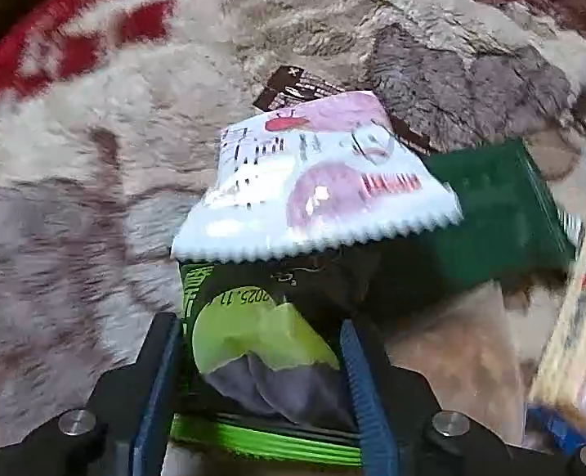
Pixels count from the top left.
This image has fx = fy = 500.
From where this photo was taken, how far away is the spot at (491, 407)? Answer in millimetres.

119 millimetres.

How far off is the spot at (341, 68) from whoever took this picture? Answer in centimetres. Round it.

20 centimetres.

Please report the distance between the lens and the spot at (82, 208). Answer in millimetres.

164 millimetres.

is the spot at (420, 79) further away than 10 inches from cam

No.

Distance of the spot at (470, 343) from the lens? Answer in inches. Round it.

5 inches.

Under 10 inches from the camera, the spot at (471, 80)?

Yes.

